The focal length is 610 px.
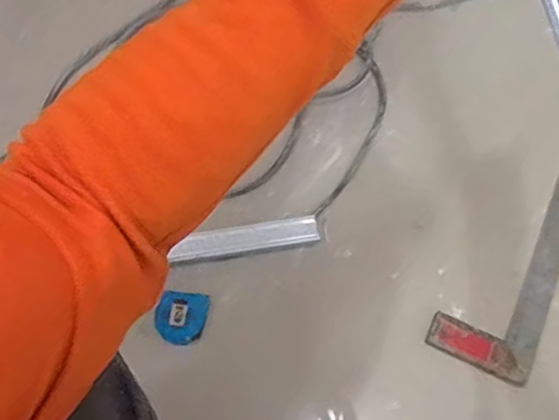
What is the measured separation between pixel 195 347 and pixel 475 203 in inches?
15.97

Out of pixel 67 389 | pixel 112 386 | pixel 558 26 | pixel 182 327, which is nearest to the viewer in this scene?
pixel 558 26

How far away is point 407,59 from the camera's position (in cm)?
89.2

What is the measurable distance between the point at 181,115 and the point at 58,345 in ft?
0.40

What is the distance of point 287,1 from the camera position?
0.912 feet

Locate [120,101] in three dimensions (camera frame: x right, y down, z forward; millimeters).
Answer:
(-77, -52, 292)

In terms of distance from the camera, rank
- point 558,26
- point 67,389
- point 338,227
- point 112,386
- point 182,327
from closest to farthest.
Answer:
point 558,26
point 67,389
point 112,386
point 182,327
point 338,227

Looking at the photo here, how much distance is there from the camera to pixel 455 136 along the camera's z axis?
85.2 cm

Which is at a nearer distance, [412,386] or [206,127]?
[206,127]

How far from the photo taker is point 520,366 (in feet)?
2.38

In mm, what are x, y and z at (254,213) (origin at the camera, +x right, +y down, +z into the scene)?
(-32, 5, 786)

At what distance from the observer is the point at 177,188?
0.32 meters

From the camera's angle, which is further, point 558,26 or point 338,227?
point 338,227

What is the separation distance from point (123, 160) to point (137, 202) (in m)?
0.02

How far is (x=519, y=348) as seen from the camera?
73.5cm

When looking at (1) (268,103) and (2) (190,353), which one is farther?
(2) (190,353)

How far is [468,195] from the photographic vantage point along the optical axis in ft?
2.67

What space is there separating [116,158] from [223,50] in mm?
75

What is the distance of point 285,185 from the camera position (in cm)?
80.0

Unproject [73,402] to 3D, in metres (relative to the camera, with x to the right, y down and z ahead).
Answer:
(-0.103, 0.096, 0.303)

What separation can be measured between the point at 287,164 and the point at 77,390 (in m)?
0.54

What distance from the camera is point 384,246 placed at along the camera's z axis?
78.1 cm

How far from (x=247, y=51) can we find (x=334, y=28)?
4.4 cm
